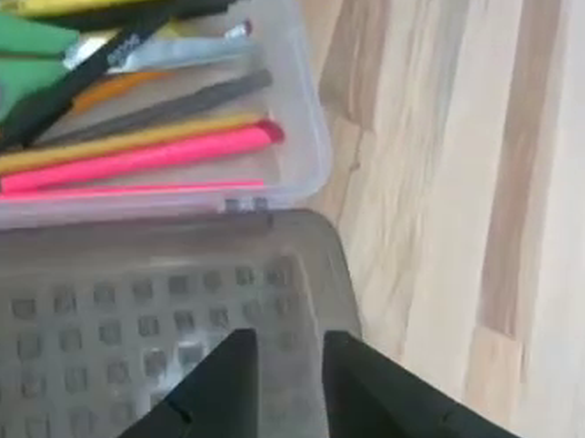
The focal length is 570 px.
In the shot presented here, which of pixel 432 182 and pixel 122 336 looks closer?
pixel 122 336

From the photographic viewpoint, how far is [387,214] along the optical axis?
1.089 ft

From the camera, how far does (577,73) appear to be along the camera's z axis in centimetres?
44.2

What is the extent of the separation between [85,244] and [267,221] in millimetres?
92

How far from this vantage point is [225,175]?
11.51 inches

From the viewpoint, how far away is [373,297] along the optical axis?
313mm

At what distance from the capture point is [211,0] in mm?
299

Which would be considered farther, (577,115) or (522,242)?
(577,115)

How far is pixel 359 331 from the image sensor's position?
0.300m

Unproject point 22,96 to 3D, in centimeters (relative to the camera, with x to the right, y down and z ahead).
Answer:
(-11.8, -5.4, 24.3)

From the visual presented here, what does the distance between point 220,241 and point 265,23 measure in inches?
5.24

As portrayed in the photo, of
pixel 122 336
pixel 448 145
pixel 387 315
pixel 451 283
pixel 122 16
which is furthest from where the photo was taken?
pixel 448 145

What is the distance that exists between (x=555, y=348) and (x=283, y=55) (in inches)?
9.50

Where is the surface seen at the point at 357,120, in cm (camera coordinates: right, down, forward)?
(3.7, -5.6, 34.0)

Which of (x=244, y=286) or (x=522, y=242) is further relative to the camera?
(x=522, y=242)

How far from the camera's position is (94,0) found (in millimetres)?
266

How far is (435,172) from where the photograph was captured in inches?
14.02

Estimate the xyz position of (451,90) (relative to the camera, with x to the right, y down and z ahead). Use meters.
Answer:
(0.100, -0.081, 0.380)

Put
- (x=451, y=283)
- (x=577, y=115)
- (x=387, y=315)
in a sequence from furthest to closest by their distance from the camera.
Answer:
(x=577, y=115) > (x=451, y=283) > (x=387, y=315)

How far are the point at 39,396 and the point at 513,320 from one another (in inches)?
10.60

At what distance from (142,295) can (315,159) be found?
0.124 m

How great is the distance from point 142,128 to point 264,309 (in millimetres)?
107

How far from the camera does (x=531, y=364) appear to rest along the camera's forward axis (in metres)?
0.350
